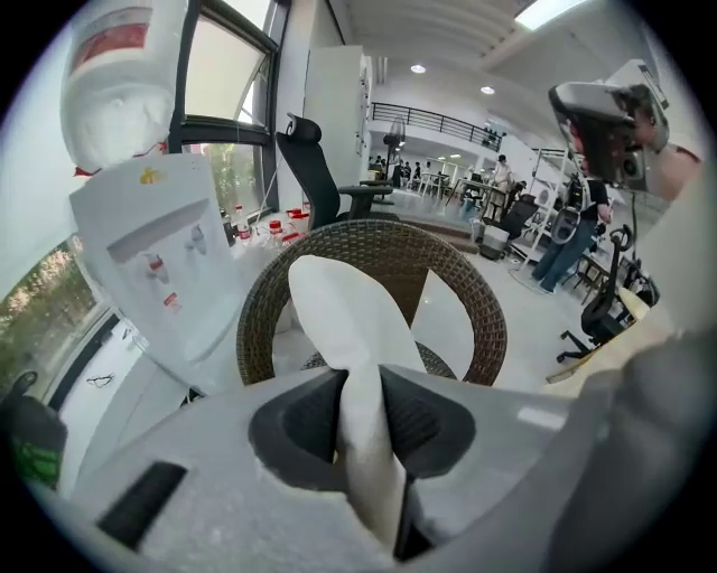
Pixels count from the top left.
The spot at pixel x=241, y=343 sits 25 centimeters from the camera.
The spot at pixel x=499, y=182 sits 239 centimeters from the camera.
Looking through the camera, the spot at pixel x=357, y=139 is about 117 centimeters away.
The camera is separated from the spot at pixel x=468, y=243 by 223 centimeters.
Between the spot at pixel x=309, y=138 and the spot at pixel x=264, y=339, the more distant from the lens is the spot at pixel x=309, y=138.
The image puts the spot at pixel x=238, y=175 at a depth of 102 centimeters.
